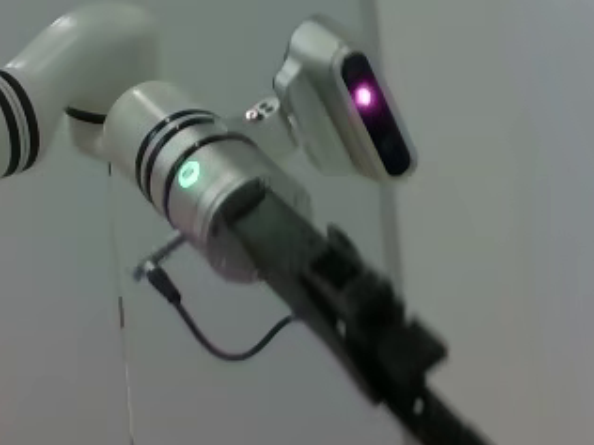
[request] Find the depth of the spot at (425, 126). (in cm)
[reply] 123.5 centimeters.
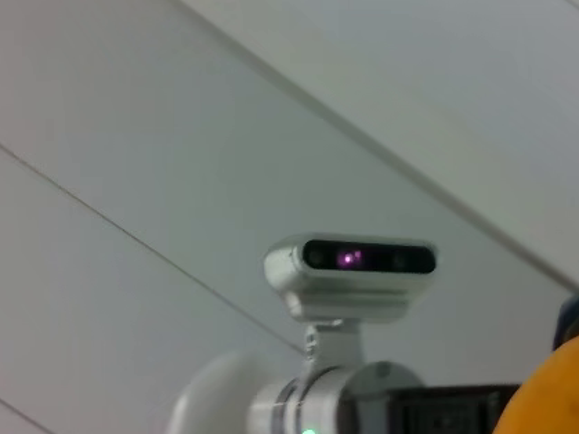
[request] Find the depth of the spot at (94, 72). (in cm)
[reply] 131.7 centimeters.
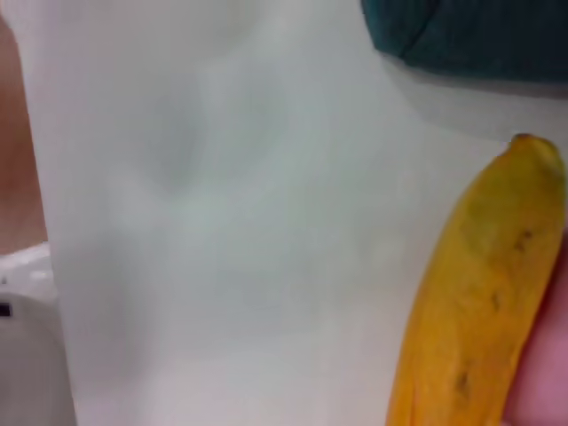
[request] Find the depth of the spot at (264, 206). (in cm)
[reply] 22.3 centimeters.
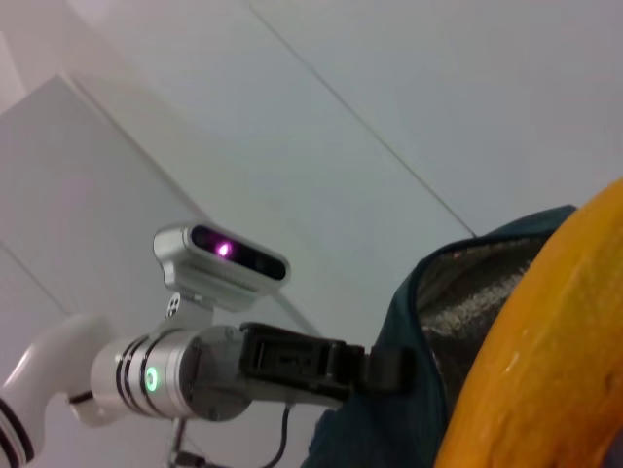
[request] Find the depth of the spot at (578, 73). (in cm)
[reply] 40.0 centimeters.
